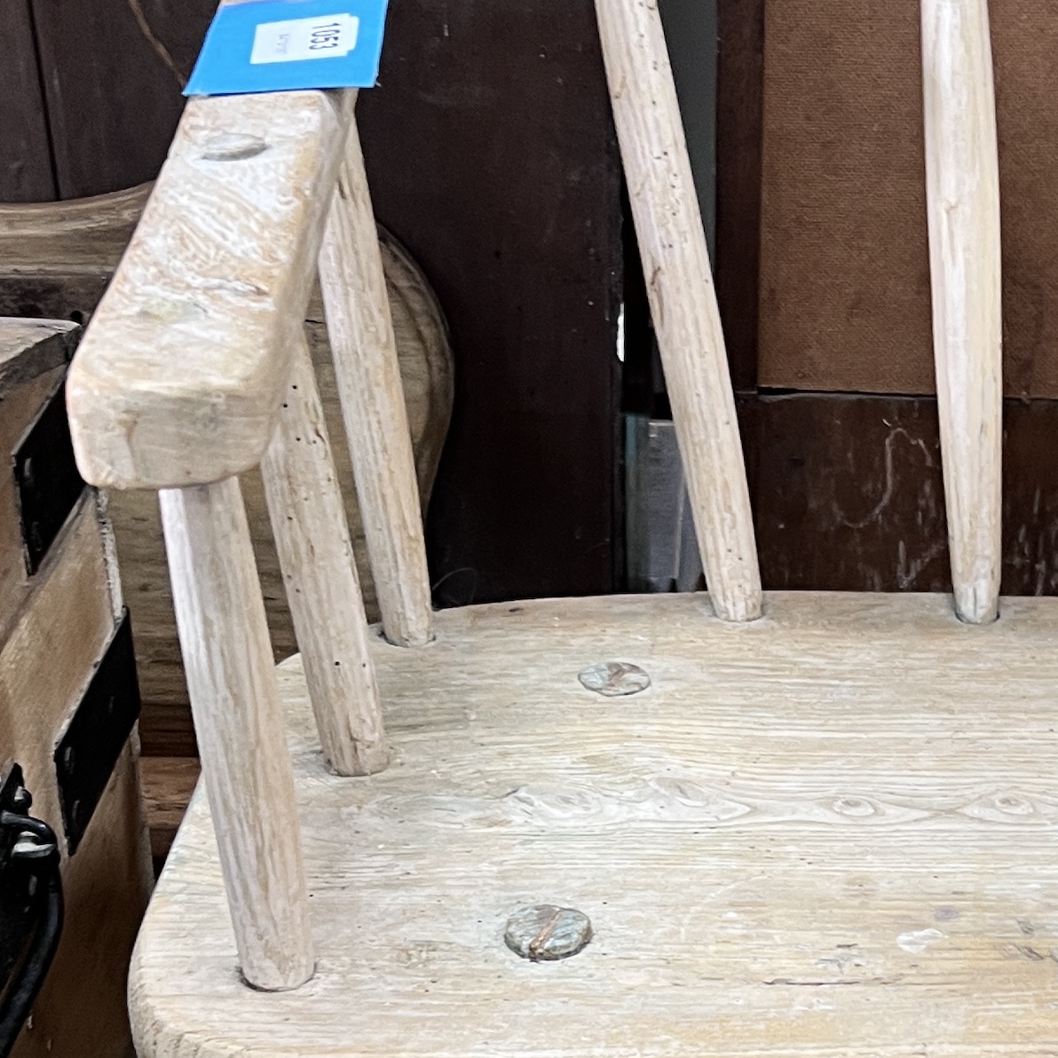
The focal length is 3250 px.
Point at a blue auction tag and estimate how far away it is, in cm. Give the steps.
Location: (295, 43)
Opposite edges: (193, 70), (384, 22)
Apparent size = sqrt((384 - 193)**2 + (70 - 22)**2) = 197 px
Actual size ~ 6.5 cm
Distance from the camera = focal length * actual size / apparent size = 3250 * 6.5 / 197 = 107.2 cm
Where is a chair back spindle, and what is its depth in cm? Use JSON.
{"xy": [351, 189], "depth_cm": 118.0}
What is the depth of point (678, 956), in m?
1.067
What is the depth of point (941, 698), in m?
1.235
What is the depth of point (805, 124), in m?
1.432
